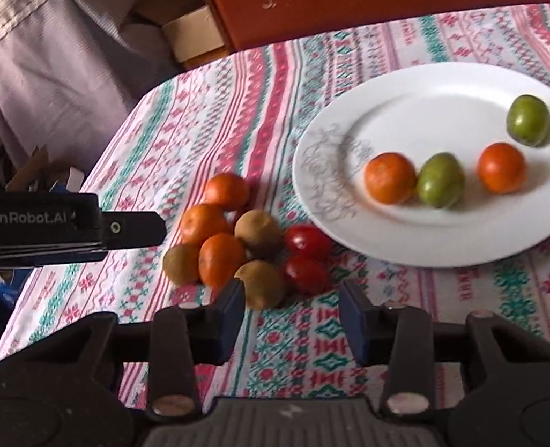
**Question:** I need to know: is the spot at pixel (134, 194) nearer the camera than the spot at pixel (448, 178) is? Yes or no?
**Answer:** no

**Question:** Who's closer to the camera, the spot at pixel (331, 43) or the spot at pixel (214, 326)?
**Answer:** the spot at pixel (214, 326)

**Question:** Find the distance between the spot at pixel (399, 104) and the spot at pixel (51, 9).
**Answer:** approximately 52.2 cm

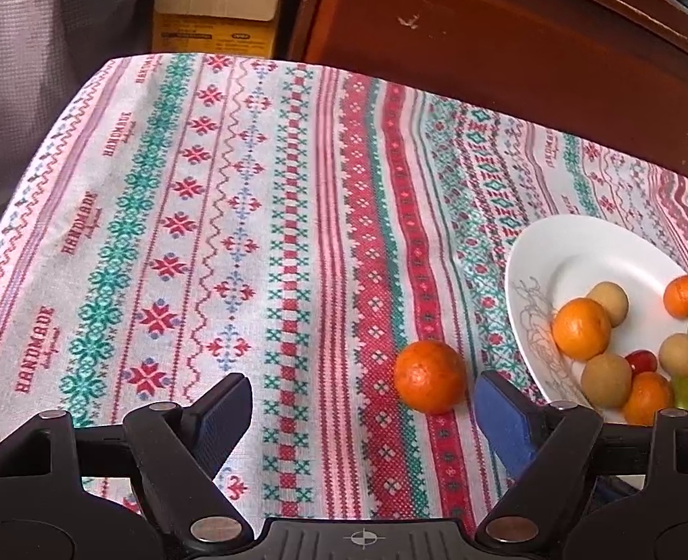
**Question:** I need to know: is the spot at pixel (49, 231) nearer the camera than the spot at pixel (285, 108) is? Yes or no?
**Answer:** yes

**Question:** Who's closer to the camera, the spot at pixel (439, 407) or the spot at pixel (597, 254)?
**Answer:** the spot at pixel (439, 407)

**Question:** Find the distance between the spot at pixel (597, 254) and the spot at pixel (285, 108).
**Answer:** approximately 23.0 cm

